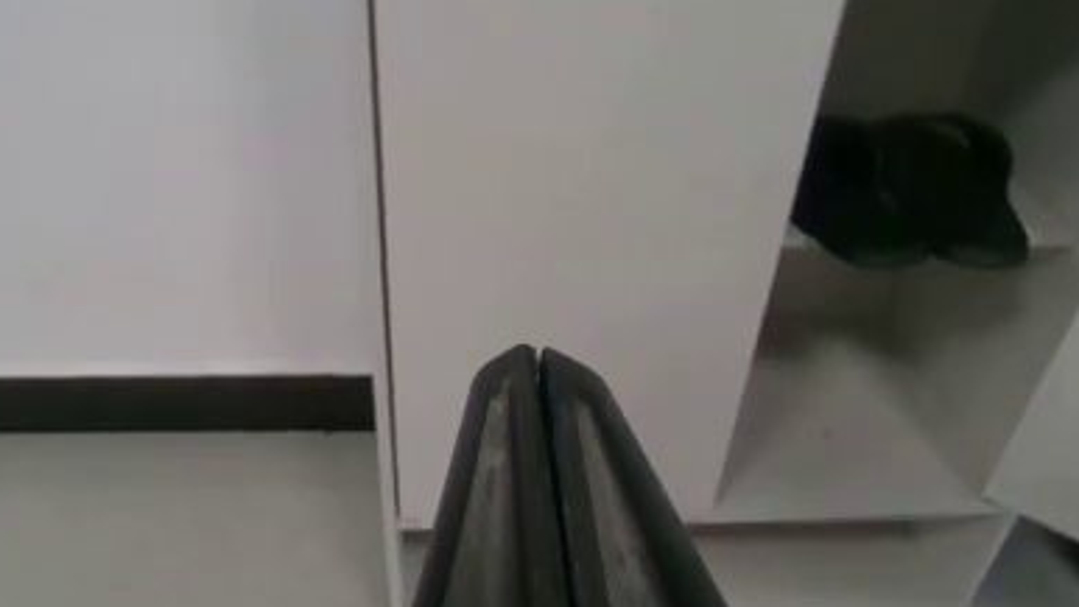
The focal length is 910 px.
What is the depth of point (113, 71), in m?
0.72
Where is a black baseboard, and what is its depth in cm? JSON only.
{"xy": [264, 401], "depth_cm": 92.3}
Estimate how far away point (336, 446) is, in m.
0.92
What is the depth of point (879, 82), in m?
0.76
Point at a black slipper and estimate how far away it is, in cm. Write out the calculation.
Position in the image: (943, 152)
Endpoints: (895, 204), (1007, 182)
Apparent span = √((1007 − 895)² + (204 − 182)²) = 114 px
Physical span ≈ 8.0 cm
Distance = focal length × physical span ÷ apparent span = 910 × 8.0 ÷ 114 = 63.9 cm
